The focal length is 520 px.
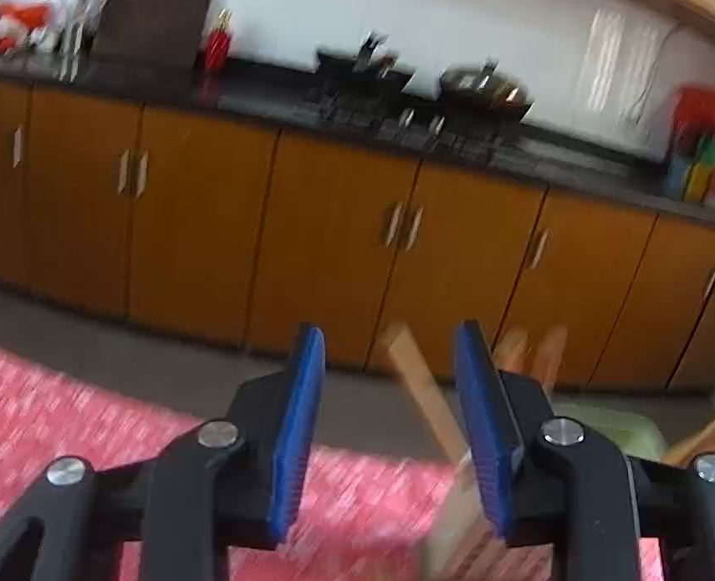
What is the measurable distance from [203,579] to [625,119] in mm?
2253

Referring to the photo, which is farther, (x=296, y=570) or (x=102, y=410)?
(x=102, y=410)

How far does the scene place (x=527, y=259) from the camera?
1.481 metres

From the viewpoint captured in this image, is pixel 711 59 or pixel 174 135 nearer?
pixel 174 135

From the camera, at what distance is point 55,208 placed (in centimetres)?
135.3

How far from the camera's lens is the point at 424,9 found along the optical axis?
1.656 m

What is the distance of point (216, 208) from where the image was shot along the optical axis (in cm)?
137.4

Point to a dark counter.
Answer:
(259, 94)

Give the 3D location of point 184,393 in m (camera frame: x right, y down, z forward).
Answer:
(-0.494, 0.305, 1.401)

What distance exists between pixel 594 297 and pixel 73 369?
5.326 ft

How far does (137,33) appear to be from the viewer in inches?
62.21

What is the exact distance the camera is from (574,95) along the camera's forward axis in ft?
5.938

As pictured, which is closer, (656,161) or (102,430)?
(102,430)

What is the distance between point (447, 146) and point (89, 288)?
118.5 cm

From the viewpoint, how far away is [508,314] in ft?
5.139

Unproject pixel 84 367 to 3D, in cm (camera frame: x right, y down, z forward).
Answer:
(-80.0, 25.0, 135.3)

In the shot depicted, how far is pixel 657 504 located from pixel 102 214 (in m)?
1.544

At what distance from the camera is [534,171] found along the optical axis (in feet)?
4.594
